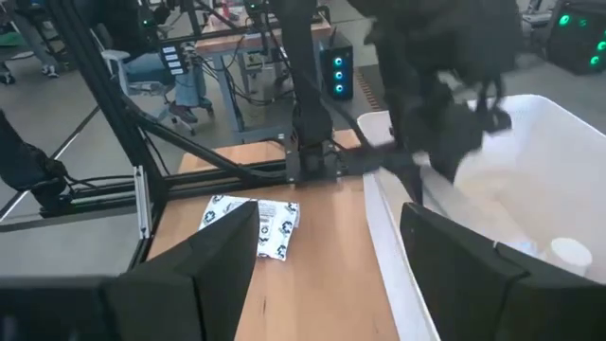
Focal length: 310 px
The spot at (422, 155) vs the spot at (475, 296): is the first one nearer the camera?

No.

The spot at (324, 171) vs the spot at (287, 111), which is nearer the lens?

The spot at (324, 171).

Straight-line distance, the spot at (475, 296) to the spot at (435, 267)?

1.7 centimetres.

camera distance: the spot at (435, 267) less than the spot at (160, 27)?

Yes.

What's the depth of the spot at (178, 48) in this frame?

205.0 centimetres.

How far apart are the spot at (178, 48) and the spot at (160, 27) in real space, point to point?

18.6 centimetres.

